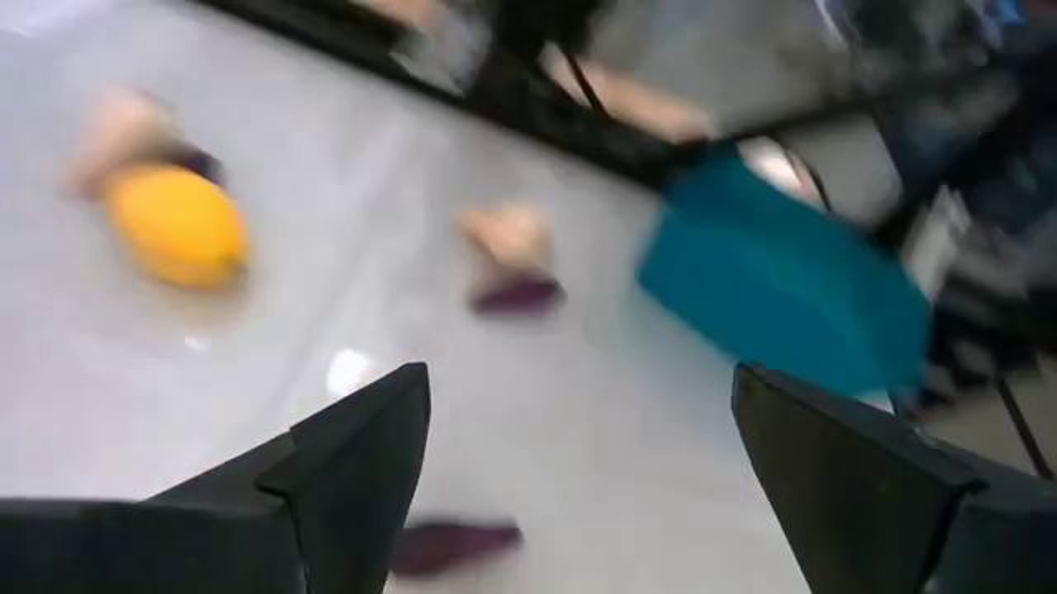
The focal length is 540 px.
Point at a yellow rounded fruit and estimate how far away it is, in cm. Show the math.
Location: (174, 213)
Edges: (141, 261), (217, 185)
Span in pixels = sqrt((217 - 141)^2 + (261 - 185)^2) = 107 px
Real span: about 5.0 cm
Depth = focal length * real span / span in pixels = 540 * 5.0 / 107 = 25.2 cm
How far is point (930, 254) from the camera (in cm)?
41.7
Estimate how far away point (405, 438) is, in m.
0.090
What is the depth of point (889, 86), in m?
0.395
